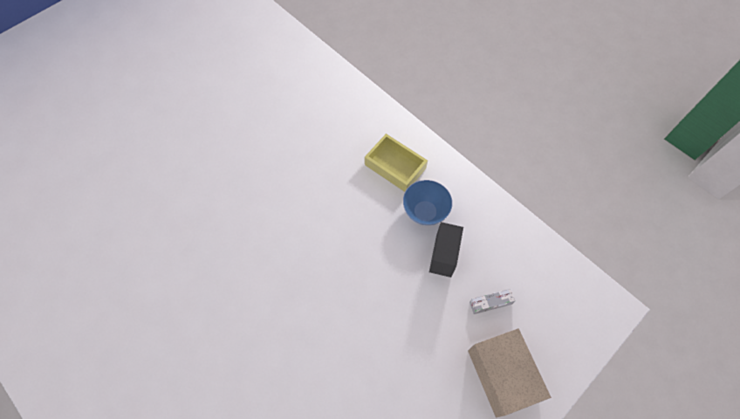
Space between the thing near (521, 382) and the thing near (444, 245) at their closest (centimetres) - 13.1 centimetres
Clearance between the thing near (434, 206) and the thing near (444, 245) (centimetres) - 0.7 centimetres
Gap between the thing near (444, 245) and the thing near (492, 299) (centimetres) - 5.4 centimetres
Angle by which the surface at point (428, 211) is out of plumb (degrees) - 90 degrees
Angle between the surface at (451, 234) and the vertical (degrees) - 90 degrees
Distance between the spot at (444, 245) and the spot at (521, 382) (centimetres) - 25.2 centimetres
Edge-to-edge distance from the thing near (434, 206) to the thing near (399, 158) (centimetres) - 1.1 centimetres
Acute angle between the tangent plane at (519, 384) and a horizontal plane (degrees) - 0 degrees
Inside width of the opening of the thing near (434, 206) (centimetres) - 9.2 centimetres
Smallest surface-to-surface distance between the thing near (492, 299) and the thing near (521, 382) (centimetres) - 5.1 centimetres
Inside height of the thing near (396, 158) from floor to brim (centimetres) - 2.7 centimetres
